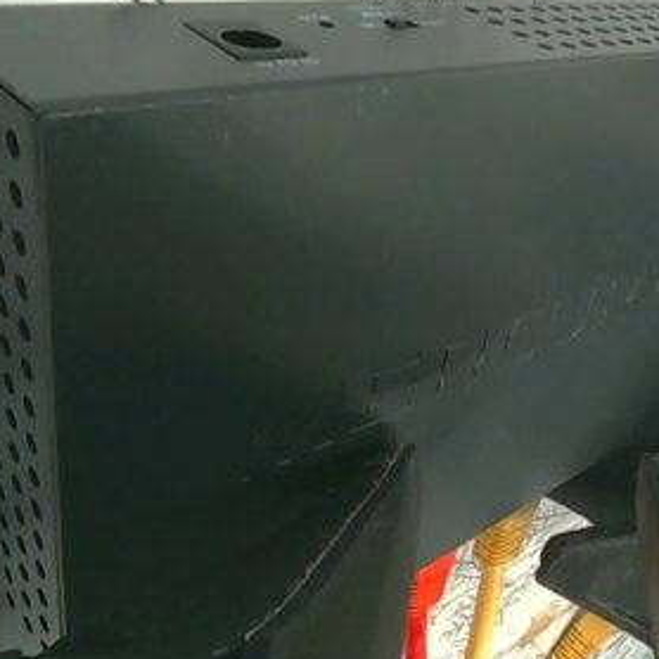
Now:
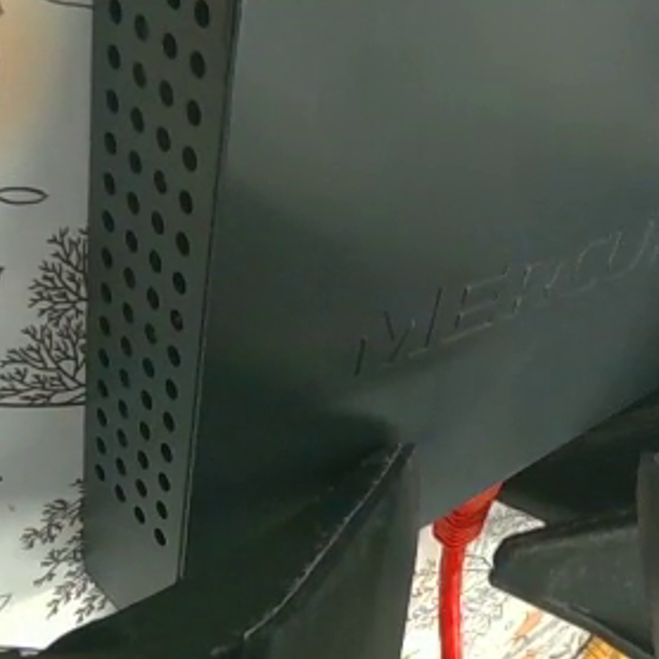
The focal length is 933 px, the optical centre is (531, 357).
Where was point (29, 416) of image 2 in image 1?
out of view
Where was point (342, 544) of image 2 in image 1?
on the gripper
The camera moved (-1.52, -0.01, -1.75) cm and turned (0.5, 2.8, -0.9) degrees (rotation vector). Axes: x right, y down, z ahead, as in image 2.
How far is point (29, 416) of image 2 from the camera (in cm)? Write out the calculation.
Match in image 1: out of view, so can't triangulate
Depth by eye ≈ 12.2 cm
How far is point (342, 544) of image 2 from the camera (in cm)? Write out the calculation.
Match in image 1: it moves with the camera, so can't triangulate
Depth by eye ≈ 10.0 cm
